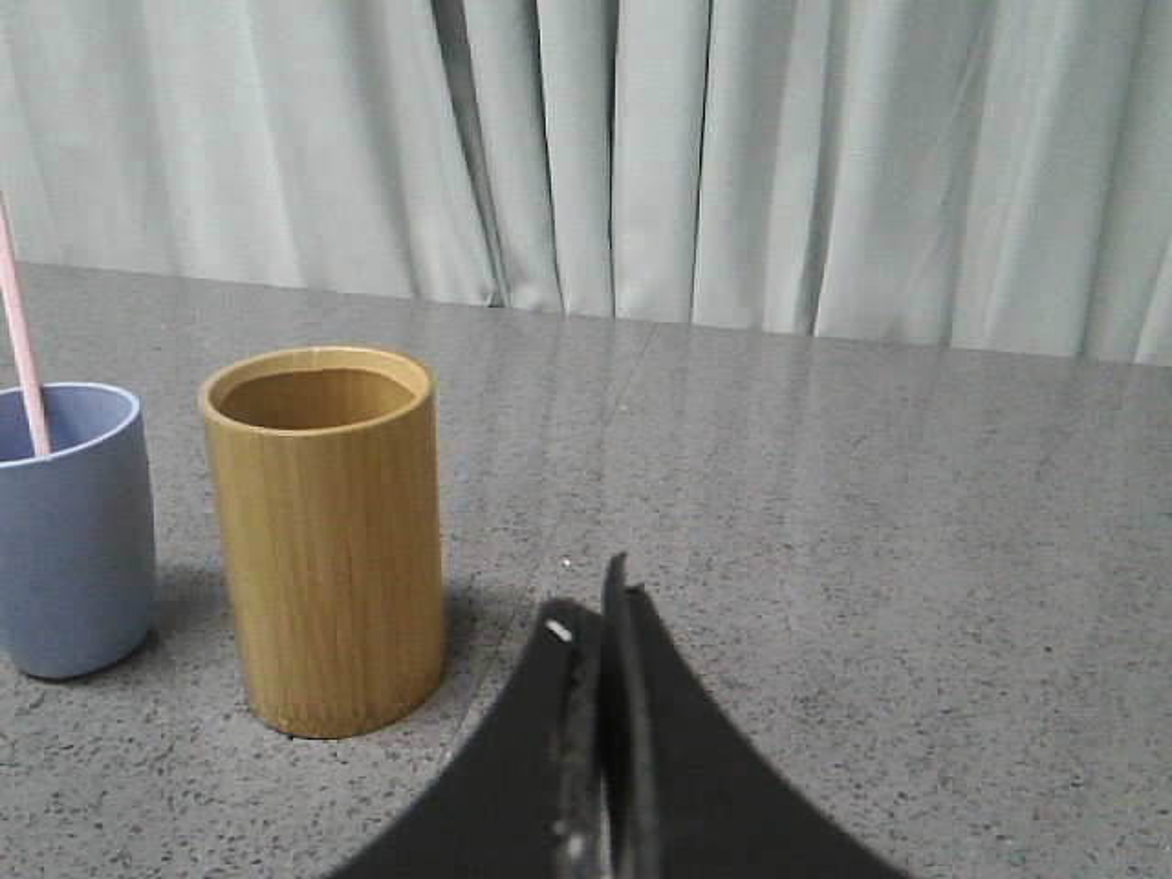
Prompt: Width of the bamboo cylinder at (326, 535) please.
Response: I'd estimate 78 mm.

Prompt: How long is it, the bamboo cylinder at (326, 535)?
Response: About 152 mm.

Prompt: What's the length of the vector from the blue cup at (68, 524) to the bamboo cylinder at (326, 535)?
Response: Around 109 mm.

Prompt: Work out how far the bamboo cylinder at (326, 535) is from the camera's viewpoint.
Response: Estimated at 309 mm.

